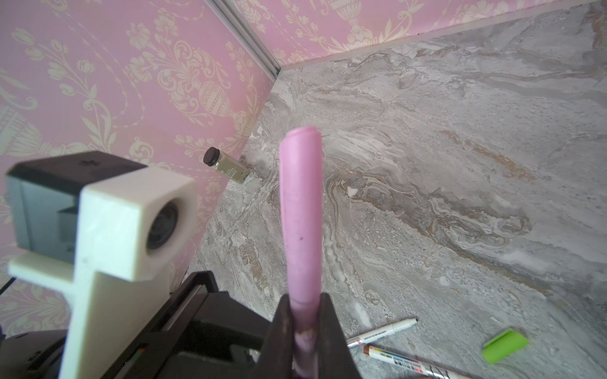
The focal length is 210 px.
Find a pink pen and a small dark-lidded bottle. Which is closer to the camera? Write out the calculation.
Pink pen: pixel (300, 153), depth ≈ 6.1 cm
Small dark-lidded bottle: pixel (218, 159), depth ≈ 49.9 cm
Comparison: 6.1 < 49.9
Answer: pink pen
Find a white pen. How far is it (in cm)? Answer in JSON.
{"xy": [367, 337], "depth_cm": 27.8}
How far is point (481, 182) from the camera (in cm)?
27.9
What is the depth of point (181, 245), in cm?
9.1
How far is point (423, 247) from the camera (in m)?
0.29
